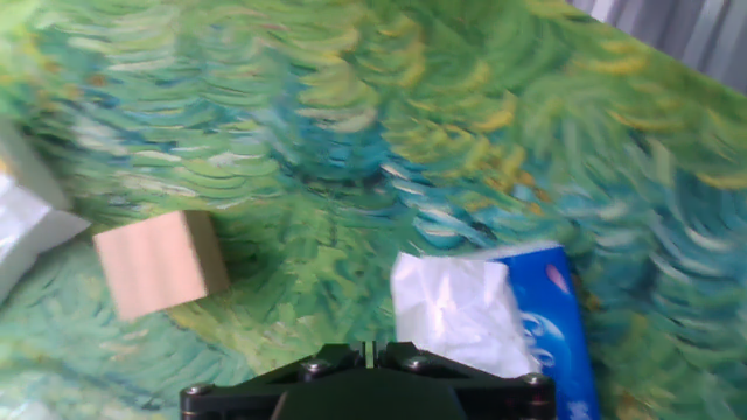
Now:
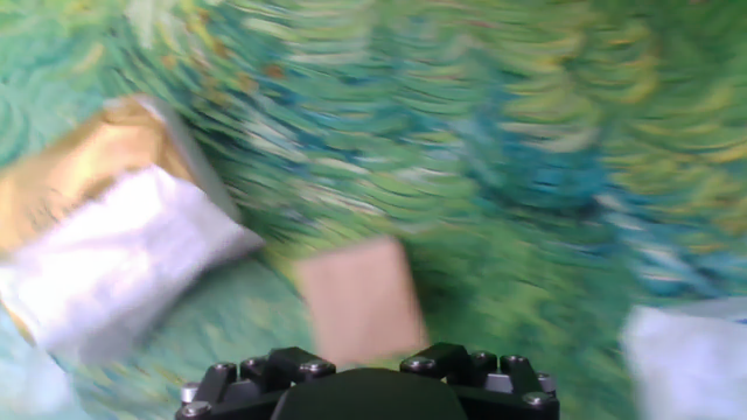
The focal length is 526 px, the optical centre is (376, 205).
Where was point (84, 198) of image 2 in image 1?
out of view
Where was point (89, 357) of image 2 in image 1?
out of view
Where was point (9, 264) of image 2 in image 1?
out of view
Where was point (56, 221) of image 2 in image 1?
out of view
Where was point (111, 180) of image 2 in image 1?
out of view
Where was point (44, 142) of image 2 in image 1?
out of view
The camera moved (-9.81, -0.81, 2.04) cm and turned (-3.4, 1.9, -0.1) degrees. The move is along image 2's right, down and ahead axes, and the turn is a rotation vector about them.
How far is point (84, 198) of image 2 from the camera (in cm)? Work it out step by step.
Match in image 1: out of view, so can't triangulate
Depth by eye ~ 29.2 cm
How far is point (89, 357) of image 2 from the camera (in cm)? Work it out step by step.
Match in image 1: out of view, so can't triangulate
Depth by eye ~ 34.9 cm
